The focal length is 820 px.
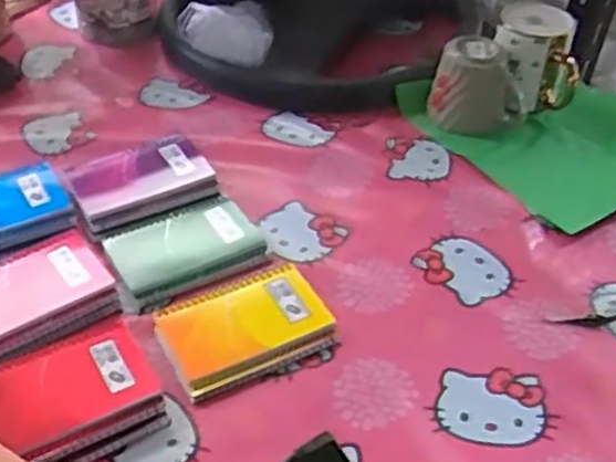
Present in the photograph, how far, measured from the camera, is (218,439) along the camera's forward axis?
59.6 cm

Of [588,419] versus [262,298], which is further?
[262,298]

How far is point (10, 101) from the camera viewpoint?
0.916 m

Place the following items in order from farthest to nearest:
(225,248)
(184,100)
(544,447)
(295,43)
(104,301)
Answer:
(295,43)
(184,100)
(225,248)
(104,301)
(544,447)

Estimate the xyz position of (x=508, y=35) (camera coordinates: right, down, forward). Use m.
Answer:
(0.214, -0.209, 0.884)

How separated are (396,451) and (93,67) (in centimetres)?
59.8

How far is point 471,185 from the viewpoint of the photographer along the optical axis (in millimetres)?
820

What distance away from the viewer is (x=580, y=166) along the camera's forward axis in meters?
0.833

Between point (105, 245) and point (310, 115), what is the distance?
0.280m

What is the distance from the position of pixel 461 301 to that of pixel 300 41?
18.12 inches

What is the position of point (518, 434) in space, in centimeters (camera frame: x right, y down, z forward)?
(15.6, 15.2, 61.4)

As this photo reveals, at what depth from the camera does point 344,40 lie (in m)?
1.042

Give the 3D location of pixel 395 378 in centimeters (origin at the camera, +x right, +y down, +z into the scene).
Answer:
(6.8, 11.5, 64.2)

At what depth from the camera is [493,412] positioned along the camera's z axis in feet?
2.057

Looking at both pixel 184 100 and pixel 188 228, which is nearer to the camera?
pixel 188 228

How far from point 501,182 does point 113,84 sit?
0.450 m

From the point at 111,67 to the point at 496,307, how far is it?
1.754 ft

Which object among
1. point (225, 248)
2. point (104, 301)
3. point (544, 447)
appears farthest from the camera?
point (225, 248)

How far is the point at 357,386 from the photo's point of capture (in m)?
0.637

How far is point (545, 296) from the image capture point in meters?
0.713

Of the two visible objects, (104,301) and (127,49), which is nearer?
(104,301)

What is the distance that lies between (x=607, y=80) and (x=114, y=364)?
0.739 meters

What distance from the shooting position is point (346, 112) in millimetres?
912
